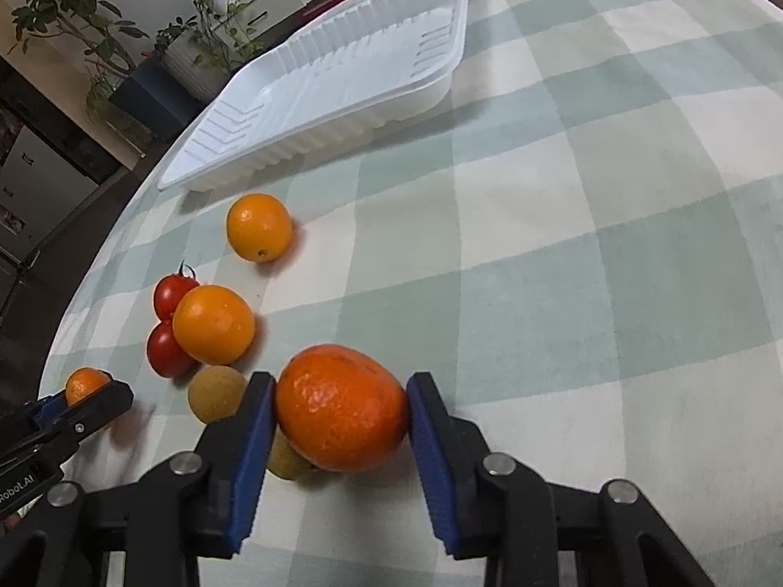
Operator: How wide should I open the fingers to get around the deeper orange mandarin? Measure in millimeters.
Robot: 37 mm
